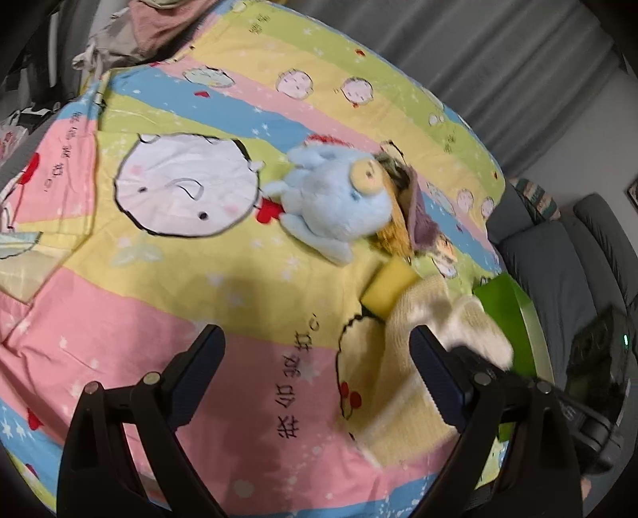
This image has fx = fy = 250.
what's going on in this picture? a pair of black gripper jaws reaches over a colourful cartoon-print cover with a plush toy and some cloth items lying on it.
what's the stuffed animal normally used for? playing with or cuddling
Please give distance of the point at x=450, y=314 from the surface at x=417, y=142. 54.1 centimeters
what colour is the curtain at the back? grey
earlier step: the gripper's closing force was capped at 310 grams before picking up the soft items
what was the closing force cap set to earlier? the closing force was capped at 310 grams.
